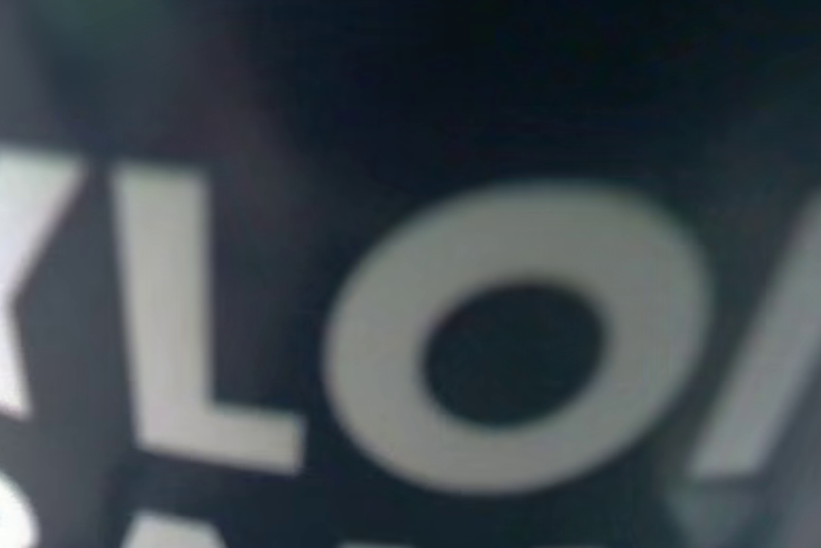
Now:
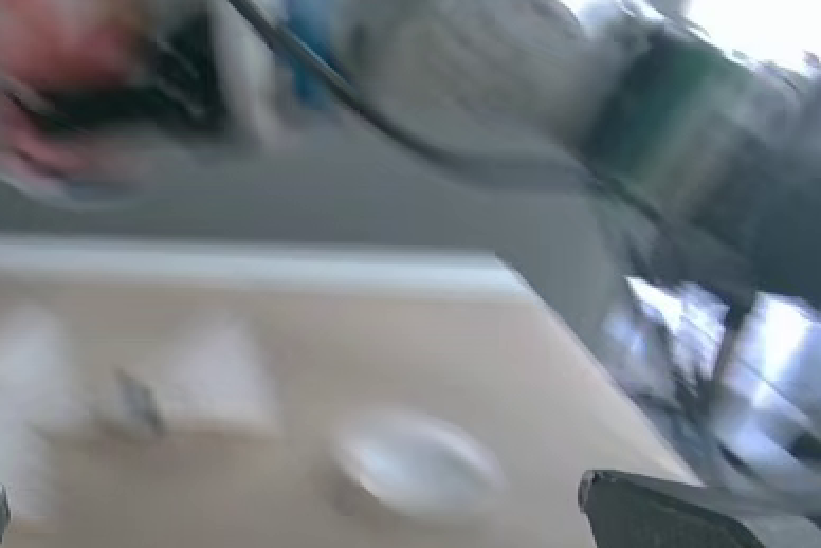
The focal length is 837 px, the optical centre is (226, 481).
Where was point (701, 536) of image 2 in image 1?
on the gripper
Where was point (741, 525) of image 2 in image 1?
on the gripper
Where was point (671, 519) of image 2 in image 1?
on the gripper
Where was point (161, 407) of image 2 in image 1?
out of view
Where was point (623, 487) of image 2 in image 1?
on the gripper
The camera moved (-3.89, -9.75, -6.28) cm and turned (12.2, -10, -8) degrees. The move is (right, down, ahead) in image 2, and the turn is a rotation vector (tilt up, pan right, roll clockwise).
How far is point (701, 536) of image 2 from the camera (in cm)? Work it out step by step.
Match in image 1: it moves with the camera, so can't triangulate
Depth ≈ 7.7 cm
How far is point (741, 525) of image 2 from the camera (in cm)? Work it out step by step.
Match in image 1: it moves with the camera, so can't triangulate
Depth ≈ 7.3 cm
